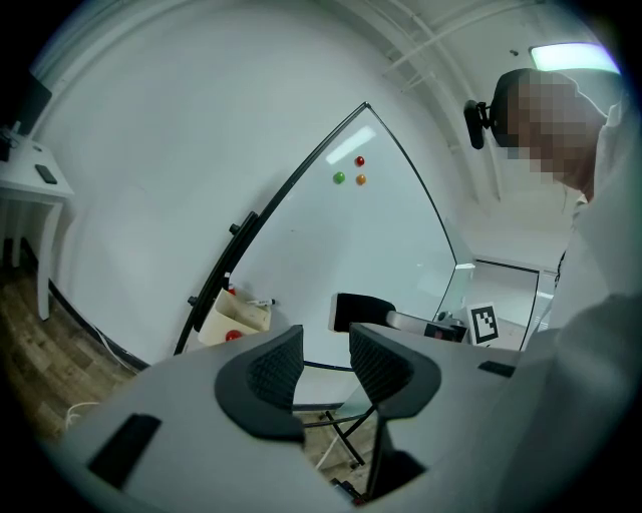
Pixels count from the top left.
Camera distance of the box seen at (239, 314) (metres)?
0.280 metres
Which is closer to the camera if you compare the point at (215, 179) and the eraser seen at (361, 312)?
the eraser seen at (361, 312)
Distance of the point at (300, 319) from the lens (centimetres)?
41.0 centimetres
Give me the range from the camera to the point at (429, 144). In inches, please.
37.6 inches
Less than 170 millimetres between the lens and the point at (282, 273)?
no
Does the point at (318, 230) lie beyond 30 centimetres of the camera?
yes
